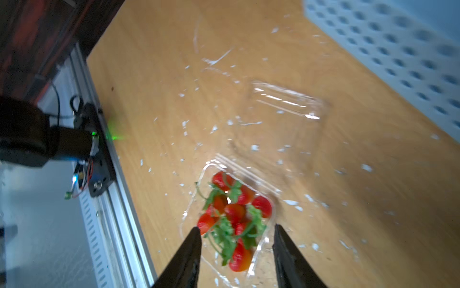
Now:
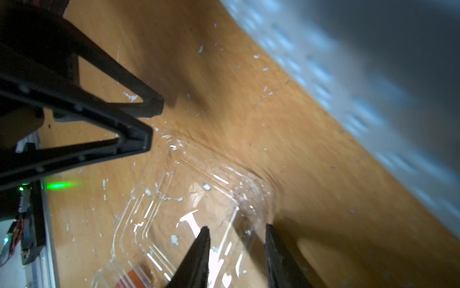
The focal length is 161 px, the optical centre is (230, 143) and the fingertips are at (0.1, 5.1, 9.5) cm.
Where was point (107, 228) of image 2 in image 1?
[189, 154]
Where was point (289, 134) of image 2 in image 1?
[337, 77]
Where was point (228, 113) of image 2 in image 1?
[296, 68]
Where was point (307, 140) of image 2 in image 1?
[348, 79]
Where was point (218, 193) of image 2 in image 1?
[289, 114]
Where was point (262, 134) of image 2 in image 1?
[319, 78]
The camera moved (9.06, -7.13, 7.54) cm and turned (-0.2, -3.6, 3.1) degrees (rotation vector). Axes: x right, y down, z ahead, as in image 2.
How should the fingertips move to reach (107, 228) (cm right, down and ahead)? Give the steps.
Match in image 1: (189, 154)
Lens distortion: small
With the camera's turn undone = (189, 154) rotated by (0.2, 3.6, -3.1) degrees = (200, 155)
Shift in x = 200 − 107 = 93 px
Pixels from centre = 200 − 230 = -30 px
Depth = (focal length × move right − pixels from centre × move ahead) / shift = (161 × 9.06 − (-30) × 7.54) / 93 = (1458.66 − (-226.2)) / 93 = 1684.86 / 93 = 18.1 cm
Right of the camera ≈ -13.9 cm
Down from the camera ≈ 9.0 cm
Offset = (right, down, depth) − fingertips = (-13.9, 9.0, 18.1) − (0.1, 5.1, 9.5) = (-14.0, 3.9, 8.6) cm
Would the fingertips close on that exact spot? no
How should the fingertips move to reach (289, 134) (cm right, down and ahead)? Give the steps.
Match in image 1: (337, 77)
Lens distortion: small, but non-square pixels can throw off triangulation
Estimated depth ≈ 9.6 cm
Right of the camera = (x − centre x) × depth / focal length = (289 − 230) × 9.6 / 161 = 3.5 cm
Down from the camera = (y − centre y) × depth / focal length = (134 − 143) × 9.6 / 161 = -0.5 cm
Offset = (right, down, depth) − fingertips = (3.5, -0.5, 9.6) − (0.1, 5.1, 9.5) = (3.4, -5.6, 0.1) cm
Would the fingertips close on that exact spot? no
